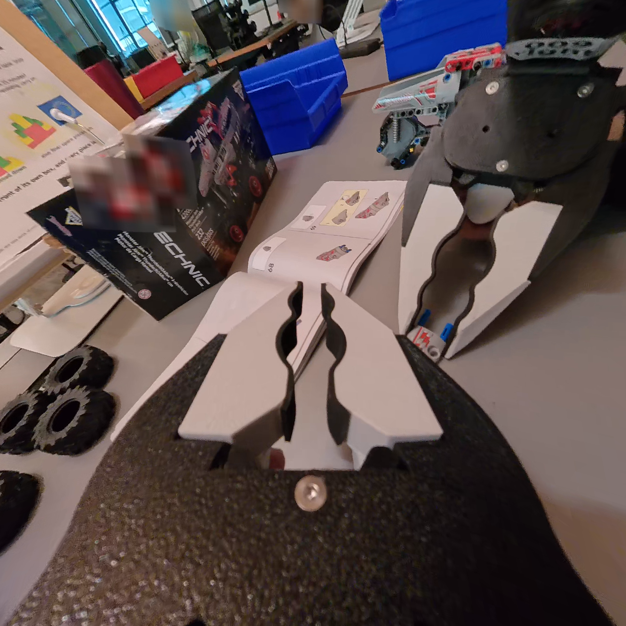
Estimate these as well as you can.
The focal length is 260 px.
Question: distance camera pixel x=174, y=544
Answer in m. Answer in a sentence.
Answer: I'd estimate 0.044 meters.

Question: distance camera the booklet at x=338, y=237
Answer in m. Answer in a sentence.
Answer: I'd estimate 0.287 meters.

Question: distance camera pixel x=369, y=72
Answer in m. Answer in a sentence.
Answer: I'd estimate 0.640 meters.

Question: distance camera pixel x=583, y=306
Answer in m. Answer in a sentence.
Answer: I'd estimate 0.173 meters.

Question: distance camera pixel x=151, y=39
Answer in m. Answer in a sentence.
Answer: I'd estimate 4.090 meters.

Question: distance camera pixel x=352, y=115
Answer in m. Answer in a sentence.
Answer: I'd estimate 0.508 meters.

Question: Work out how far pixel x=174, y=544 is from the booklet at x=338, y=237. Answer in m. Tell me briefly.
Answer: ~0.276 meters

